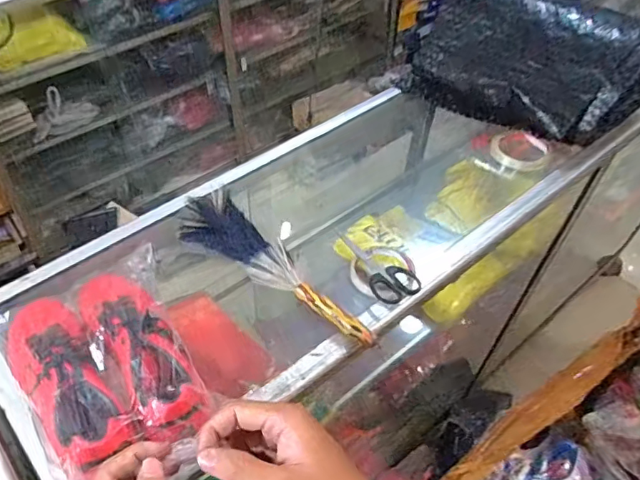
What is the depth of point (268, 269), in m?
0.65
